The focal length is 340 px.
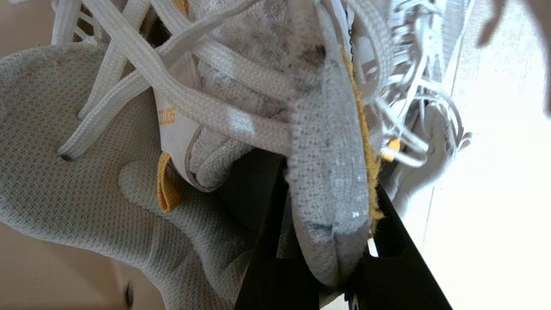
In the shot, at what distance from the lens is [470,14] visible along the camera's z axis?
0.985 ft

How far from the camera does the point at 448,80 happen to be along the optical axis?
33.0cm

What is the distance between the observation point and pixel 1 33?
0.284 metres

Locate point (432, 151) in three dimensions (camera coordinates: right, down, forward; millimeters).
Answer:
(178, -4, 369)

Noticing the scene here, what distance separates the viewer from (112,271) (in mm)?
435

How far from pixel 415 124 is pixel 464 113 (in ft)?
0.192

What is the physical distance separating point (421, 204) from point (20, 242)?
19.02 inches

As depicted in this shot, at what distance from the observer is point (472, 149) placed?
37.6 centimetres

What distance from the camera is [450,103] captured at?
0.343 m

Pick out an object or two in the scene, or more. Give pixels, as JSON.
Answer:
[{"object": "shoe", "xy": [88, 185]}]

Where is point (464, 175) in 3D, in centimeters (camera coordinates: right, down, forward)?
(23.0, 2.5, 39.5)

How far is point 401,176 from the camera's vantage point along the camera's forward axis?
1.250 feet

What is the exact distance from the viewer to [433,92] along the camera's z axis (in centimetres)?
33.2
